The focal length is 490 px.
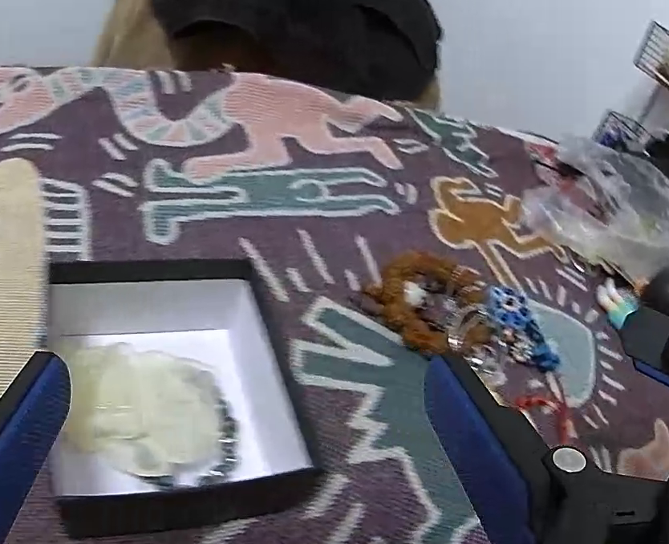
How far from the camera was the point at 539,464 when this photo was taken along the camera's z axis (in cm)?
8.0

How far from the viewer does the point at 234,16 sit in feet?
1.819

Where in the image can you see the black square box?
[178,388]

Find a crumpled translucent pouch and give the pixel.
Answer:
(140, 404)

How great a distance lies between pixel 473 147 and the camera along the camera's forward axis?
23.15 inches

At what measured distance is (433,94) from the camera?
0.729 m

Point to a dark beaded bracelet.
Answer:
(229, 436)

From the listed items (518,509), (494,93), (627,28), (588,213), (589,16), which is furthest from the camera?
(494,93)

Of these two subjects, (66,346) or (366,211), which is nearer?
(66,346)

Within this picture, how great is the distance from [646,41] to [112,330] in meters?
0.902

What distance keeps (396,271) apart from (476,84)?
1.093 m

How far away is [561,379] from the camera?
35.4 cm

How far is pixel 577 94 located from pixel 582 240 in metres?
0.729

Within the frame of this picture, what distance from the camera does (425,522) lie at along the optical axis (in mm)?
237

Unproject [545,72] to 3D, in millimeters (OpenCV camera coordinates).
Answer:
(528, -455, 1046)

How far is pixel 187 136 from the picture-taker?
0.406 metres

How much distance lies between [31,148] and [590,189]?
561 millimetres

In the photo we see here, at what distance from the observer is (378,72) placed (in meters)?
0.657

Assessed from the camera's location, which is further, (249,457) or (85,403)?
(249,457)

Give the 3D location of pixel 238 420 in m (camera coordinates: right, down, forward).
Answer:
(-0.046, 0.075, 0.237)
